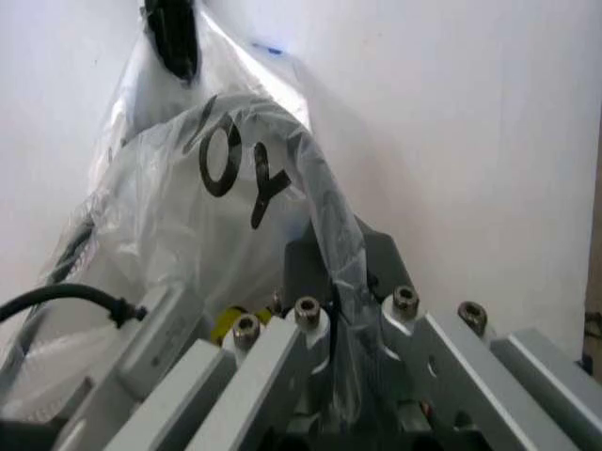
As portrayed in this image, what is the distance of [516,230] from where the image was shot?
0.43 metres

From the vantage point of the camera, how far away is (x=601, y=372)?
0.53 m

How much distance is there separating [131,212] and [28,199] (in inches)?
17.28

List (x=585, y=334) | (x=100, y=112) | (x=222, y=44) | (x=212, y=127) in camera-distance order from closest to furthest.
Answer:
(x=212, y=127) < (x=222, y=44) < (x=100, y=112) < (x=585, y=334)

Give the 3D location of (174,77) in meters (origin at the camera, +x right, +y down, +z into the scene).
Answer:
(-0.156, -0.144, 0.387)

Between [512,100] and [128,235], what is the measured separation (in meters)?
0.45

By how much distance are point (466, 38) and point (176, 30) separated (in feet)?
1.15

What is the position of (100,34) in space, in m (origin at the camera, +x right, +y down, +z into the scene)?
(-0.255, -0.189, 0.392)

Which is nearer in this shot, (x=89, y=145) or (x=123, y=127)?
(x=123, y=127)

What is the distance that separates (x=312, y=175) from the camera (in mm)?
116

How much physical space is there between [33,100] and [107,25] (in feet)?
0.46

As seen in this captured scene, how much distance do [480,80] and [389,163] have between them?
13.3cm

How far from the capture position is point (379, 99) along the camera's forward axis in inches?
15.56

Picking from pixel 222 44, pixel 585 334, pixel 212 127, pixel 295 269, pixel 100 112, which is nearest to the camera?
pixel 295 269

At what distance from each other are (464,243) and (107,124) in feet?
1.60

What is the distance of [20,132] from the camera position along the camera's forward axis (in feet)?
1.42

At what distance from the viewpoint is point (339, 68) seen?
0.39m

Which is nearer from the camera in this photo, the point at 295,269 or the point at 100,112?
the point at 295,269

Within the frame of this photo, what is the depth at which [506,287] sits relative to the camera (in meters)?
0.46

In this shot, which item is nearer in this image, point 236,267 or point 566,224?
point 236,267

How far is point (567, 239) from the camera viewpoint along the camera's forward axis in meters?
0.43

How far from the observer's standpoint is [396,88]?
1.281 feet

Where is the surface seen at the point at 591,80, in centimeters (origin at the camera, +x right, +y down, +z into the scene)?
(36.6, -13.8, 37.6)
